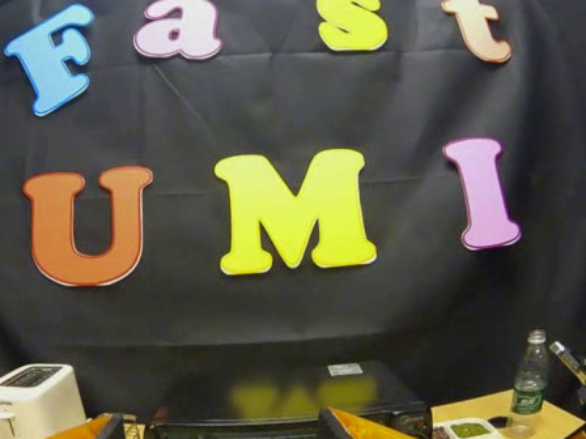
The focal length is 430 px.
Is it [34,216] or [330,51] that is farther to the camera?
[330,51]

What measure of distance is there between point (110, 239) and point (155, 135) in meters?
0.291

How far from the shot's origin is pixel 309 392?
50.0 centimetres

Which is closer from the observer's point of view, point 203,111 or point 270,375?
point 270,375

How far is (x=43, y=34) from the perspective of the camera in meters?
0.888

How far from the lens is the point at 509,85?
37.03 inches

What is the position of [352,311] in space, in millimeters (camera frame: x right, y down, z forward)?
(132, 223, 875)

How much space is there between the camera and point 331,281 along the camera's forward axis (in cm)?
88.7

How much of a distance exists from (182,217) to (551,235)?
90.9 centimetres

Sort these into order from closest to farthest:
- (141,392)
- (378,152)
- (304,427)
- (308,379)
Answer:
(304,427) → (308,379) → (141,392) → (378,152)

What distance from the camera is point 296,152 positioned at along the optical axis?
3.072 ft

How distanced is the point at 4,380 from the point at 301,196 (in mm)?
734

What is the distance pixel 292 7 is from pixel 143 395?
1133 mm

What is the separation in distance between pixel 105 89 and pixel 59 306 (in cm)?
60.0

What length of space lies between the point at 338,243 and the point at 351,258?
0.150 ft

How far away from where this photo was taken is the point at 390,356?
2.827ft

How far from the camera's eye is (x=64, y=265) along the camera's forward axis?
2.710ft

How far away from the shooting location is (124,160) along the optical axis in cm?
89.0

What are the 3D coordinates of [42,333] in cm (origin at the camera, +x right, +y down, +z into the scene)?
(-56.2, 29.6, 79.3)

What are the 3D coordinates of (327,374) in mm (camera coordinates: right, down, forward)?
(57, 253, 569)

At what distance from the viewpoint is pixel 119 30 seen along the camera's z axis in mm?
915

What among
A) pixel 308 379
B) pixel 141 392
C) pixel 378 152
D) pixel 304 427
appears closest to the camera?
pixel 304 427
